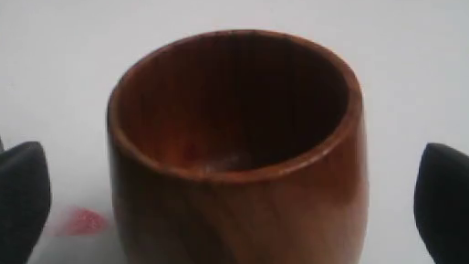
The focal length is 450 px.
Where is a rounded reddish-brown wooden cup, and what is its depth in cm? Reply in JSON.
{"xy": [234, 237], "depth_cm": 9.7}
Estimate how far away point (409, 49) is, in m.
0.276
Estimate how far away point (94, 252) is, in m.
0.172
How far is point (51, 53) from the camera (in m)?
0.297
